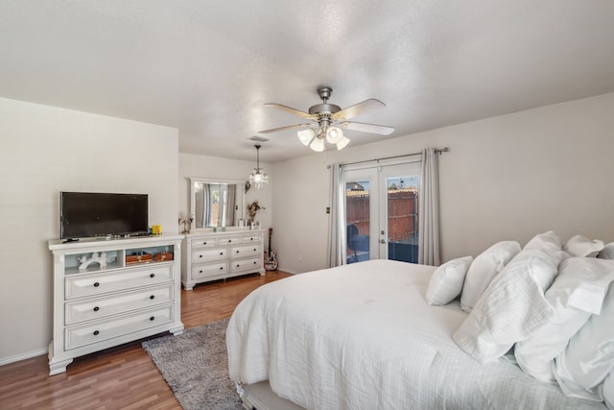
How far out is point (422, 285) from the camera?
218 centimetres

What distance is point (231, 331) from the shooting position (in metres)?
2.06

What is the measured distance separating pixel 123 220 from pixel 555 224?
15.4 feet

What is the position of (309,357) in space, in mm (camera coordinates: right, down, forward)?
(13, 857, 1555)

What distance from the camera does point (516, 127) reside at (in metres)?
3.13

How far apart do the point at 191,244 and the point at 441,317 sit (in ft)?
14.5

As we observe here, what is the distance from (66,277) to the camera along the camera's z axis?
8.47 ft

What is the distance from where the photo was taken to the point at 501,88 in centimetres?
249

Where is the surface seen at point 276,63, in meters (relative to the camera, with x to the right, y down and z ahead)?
(-0.22, -1.03, 2.01)

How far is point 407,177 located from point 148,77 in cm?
348

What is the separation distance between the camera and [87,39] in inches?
68.0

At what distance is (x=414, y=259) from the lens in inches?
161

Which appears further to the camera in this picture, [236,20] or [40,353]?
[40,353]

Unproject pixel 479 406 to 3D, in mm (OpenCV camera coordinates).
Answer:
(639, 748, 1027)

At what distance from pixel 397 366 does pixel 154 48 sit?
2.32 metres

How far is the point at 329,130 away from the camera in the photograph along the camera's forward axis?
2244 mm

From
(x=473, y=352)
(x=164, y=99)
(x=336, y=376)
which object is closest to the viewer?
(x=473, y=352)

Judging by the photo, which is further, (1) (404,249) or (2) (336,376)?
(1) (404,249)

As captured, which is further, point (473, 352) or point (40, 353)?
point (40, 353)

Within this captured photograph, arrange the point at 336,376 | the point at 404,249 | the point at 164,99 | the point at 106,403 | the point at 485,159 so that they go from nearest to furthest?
1. the point at 336,376
2. the point at 106,403
3. the point at 164,99
4. the point at 485,159
5. the point at 404,249

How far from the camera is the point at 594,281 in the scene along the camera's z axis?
3.37ft

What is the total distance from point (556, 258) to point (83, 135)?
13.9 feet

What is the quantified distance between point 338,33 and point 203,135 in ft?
9.57
